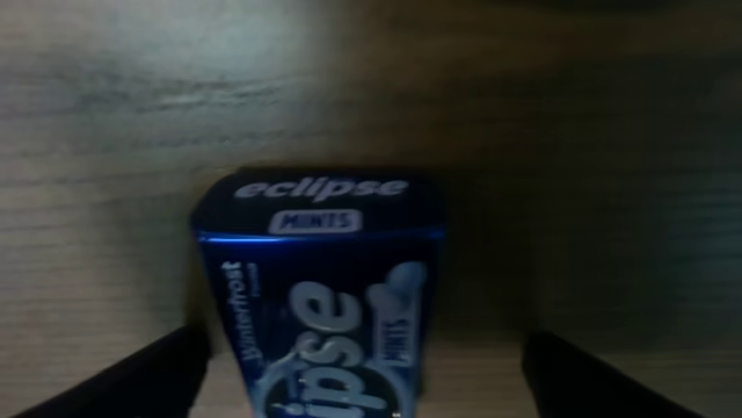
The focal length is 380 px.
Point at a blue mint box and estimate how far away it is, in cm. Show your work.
Position in the image: (325, 303)
Endpoints: (213, 293), (433, 293)
Apparent span = 433 − 213 = 220 px
Real span ≈ 3.6 cm
Distance from the camera = focal length × real span / apparent span = 380 × 3.6 / 220 = 6.2 cm
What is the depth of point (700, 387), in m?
0.11
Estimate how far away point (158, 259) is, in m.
0.08
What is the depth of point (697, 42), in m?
0.06
